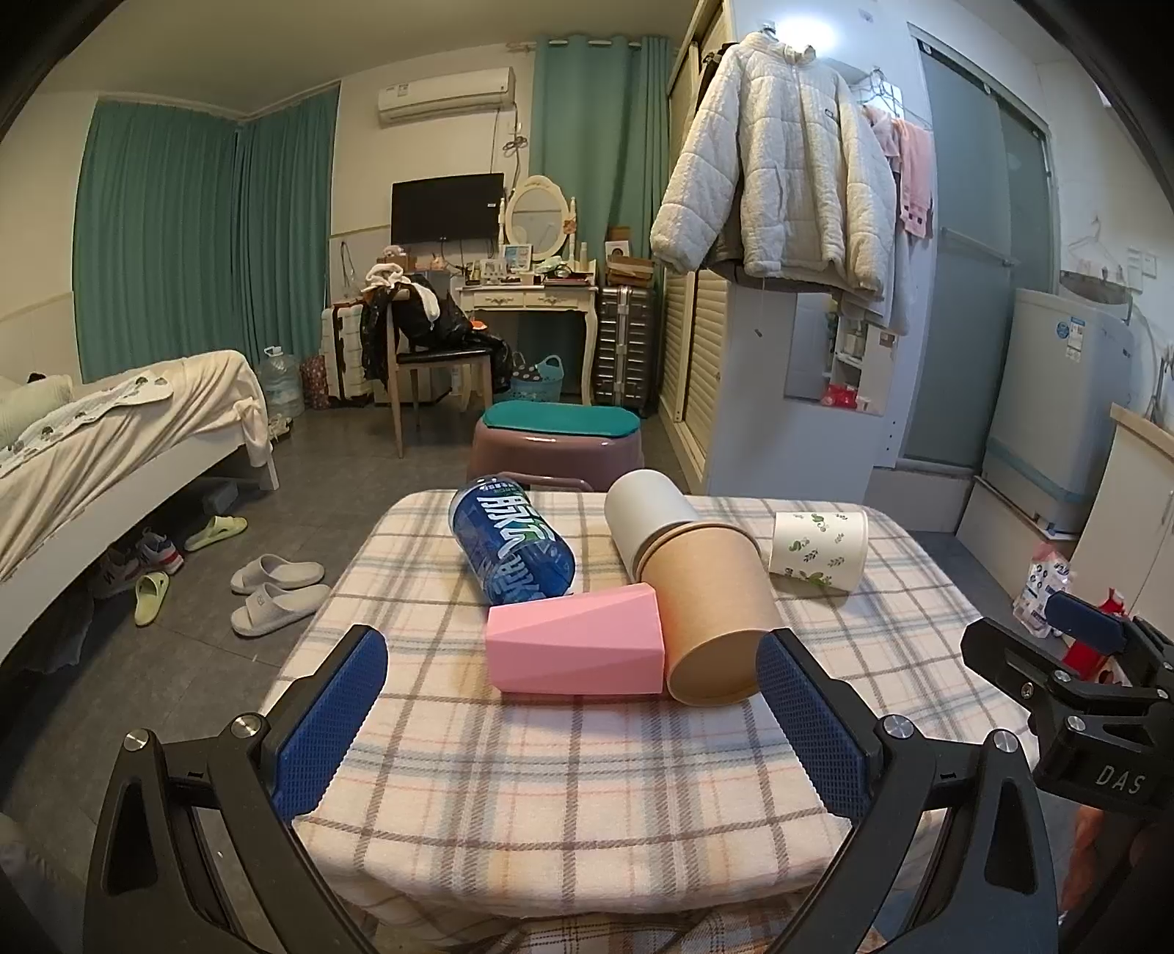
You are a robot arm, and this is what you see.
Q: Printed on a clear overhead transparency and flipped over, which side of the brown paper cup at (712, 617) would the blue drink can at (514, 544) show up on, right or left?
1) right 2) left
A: 1
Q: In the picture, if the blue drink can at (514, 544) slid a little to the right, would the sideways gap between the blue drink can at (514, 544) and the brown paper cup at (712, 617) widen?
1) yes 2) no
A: 2
